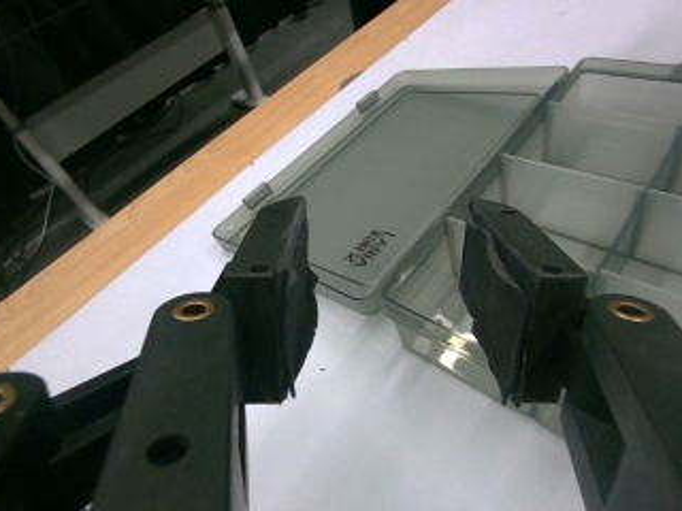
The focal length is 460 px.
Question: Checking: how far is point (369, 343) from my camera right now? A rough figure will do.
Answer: about 22 centimetres

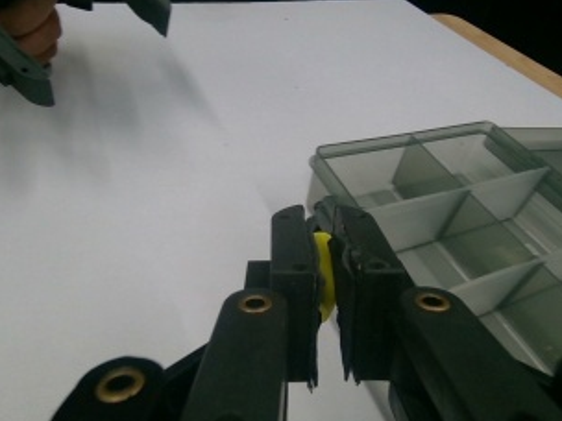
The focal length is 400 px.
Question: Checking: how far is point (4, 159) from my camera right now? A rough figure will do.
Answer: about 24 centimetres

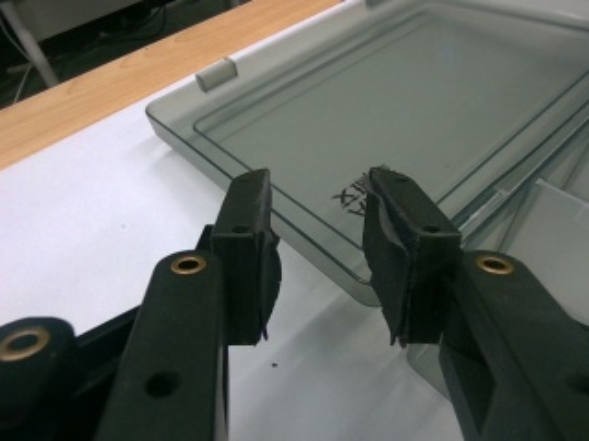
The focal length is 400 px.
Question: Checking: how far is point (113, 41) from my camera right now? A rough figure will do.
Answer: about 177 centimetres

